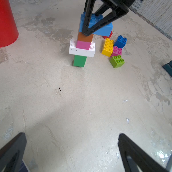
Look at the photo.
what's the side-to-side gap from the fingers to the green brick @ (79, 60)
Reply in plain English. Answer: Roughly 1.6 centimetres to the right.
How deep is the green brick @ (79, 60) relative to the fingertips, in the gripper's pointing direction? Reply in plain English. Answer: 20.1 centimetres more.
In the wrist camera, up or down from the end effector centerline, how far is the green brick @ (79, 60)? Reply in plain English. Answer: Just 2.2 centimetres up.
